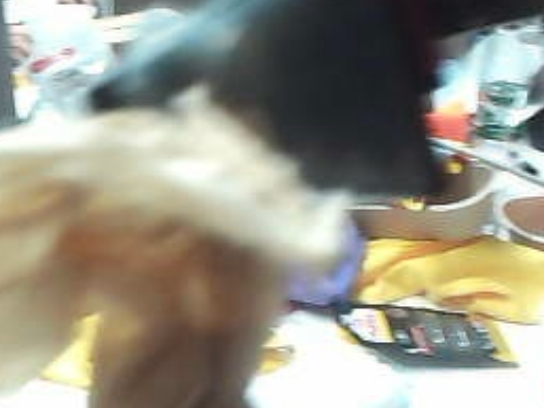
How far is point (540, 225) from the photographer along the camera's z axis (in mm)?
1059

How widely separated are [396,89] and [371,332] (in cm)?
76.6

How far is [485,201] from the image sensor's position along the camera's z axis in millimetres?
998

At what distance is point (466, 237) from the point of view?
100.2 cm

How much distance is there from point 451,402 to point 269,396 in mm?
157

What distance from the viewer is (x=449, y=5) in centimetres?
17.3

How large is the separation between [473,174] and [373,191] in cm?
89.7

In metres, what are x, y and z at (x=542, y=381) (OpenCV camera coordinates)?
(0.239, 0.157, 0.873)

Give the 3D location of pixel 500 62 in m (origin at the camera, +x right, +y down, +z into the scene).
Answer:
(0.280, -0.175, 1.203)

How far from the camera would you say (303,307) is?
96.9 centimetres

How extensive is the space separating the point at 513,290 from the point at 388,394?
0.217 m

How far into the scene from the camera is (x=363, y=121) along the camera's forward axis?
0.151 meters

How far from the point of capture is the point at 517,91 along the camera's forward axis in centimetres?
120.6

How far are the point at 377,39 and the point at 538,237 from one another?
904 mm

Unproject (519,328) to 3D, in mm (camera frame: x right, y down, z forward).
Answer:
(237, 120, 944)

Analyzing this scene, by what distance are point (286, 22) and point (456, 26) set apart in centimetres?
4.9

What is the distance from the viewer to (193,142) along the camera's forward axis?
11.3 centimetres

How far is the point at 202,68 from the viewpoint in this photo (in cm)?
12.0
